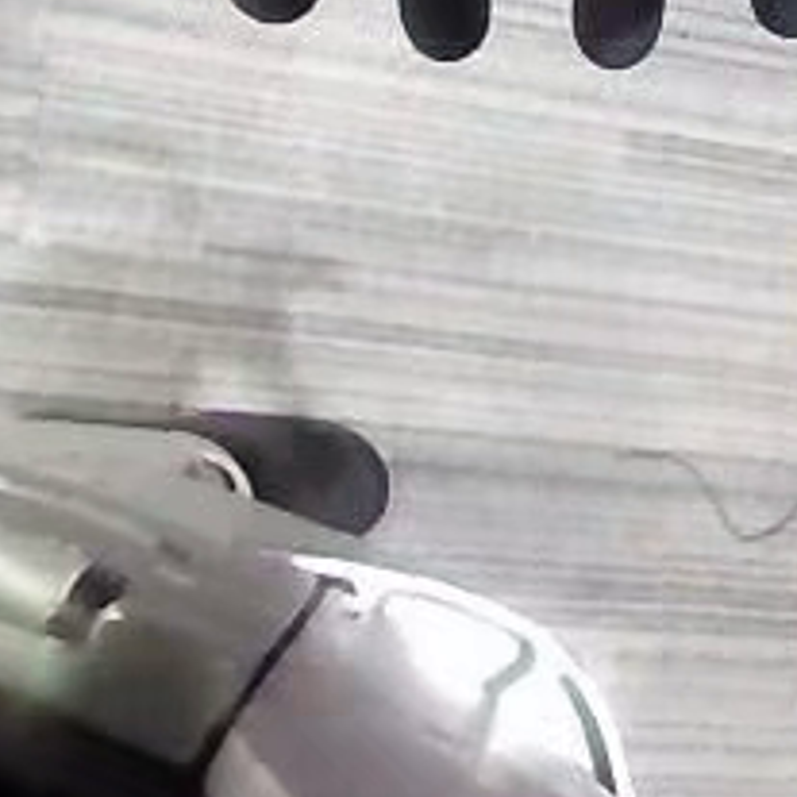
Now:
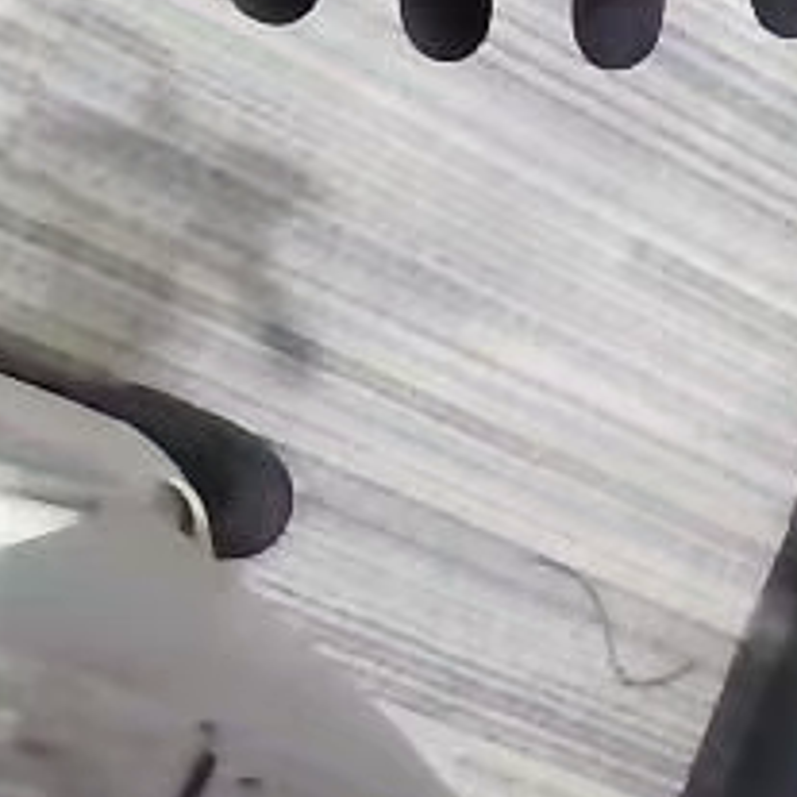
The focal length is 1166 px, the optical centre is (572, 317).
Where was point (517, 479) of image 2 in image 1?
[586, 386]
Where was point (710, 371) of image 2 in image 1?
[730, 231]
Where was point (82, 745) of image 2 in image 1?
moved
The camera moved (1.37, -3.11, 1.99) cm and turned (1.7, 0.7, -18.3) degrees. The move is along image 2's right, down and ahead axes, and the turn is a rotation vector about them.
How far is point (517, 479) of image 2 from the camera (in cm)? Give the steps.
Match in image 1: (586, 386)
Lens distortion: small
Without the rotation = (586, 386) rotated by (-1.7, -0.7, 18.3) degrees = (544, 419)
Parallax in y = 419 - 479 = -60 px
Pixels from centre = 419 - 317 = 102 px
Depth = (focal length × move down - pixels from centre × move ahead) / parallax = (1166 × (-3.11) - 102 × 1.99) / (-60) = (-3626.26 - 202.98) / (-60) = -3829.24 / (-60) = 63.8 cm
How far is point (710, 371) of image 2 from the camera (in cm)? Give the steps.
Match in image 1: (730, 231)
Lens distortion: small
Without the rotation = (730, 231) rotated by (-1.7, -0.7, 18.3) degrees = (729, 317)
Parallax in y = 317 - 371 = -54 px
Pixels from centre = 317 - 317 = 0 px
Depth = (focal length × move down - pixels from centre × move ahead) / parallax = (1166 × (-3.11) - 0 × 1.99) / (-54) = (-3626.26 - 0) / (-54) = -3626.26 / (-54) = 67.2 cm
